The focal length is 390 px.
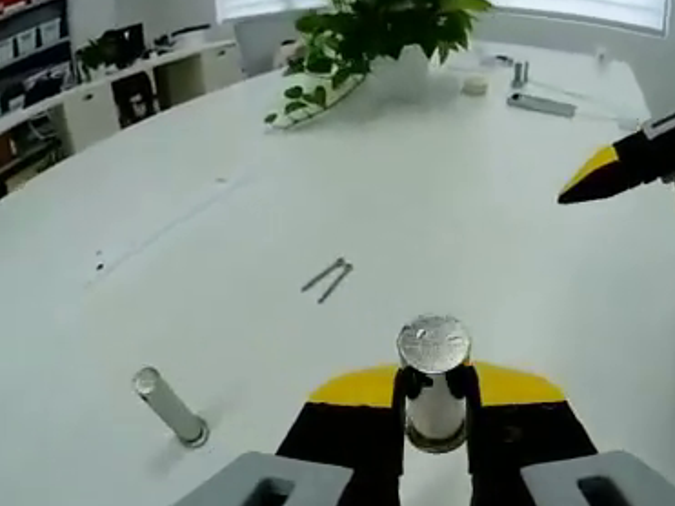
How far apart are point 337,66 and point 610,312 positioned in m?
0.639

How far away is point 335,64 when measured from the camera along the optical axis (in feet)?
2.254

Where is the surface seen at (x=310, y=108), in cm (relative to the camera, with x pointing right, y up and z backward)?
(-6.6, 30.0, -77.3)

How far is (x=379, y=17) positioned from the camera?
0.630 m

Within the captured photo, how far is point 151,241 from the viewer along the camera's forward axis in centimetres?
43.4

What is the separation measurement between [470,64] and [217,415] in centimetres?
122.2

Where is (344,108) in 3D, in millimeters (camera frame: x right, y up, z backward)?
(8, 299, -767)

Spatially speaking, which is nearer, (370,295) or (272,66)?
(370,295)

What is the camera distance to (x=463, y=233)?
1.233 ft

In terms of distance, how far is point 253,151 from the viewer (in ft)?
2.034

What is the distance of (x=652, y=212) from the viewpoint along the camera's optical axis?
348mm

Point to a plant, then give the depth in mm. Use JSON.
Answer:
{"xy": [377, 10], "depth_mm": 611}

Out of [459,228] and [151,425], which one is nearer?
[151,425]

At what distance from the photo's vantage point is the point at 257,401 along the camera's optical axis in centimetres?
25.4

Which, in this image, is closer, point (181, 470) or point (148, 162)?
point (181, 470)

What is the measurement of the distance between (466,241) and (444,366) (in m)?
0.289

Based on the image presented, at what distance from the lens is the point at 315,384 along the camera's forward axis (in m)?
0.260

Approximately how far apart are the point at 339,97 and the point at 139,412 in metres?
0.685
